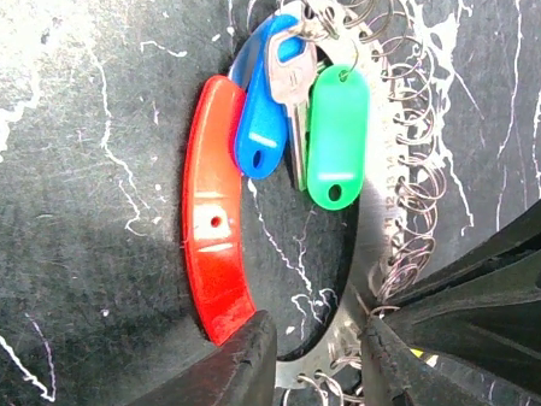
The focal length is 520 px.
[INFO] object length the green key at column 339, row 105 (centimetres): 4.8
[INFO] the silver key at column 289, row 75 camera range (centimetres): 15.8
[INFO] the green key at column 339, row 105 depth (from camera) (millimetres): 171
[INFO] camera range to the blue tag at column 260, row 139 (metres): 0.156
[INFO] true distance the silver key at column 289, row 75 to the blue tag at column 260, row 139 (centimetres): 2.2
